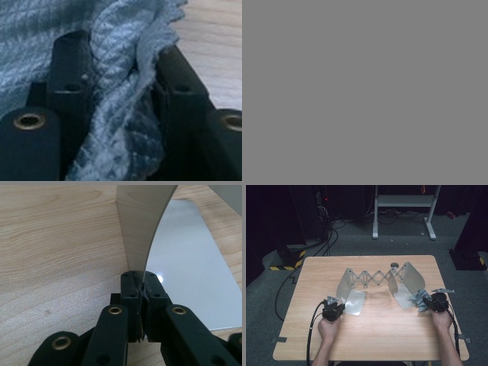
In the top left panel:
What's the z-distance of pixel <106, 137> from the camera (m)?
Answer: Depth: 0.081 metres.
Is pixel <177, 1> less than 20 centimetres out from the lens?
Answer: yes
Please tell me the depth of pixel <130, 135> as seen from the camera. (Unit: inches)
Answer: The camera is 3.1 inches from pixel <130, 135>.
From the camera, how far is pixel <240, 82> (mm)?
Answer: Its depth is about 122 millimetres.
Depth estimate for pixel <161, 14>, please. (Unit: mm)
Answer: Its depth is about 96 millimetres.
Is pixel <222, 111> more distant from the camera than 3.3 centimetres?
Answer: yes
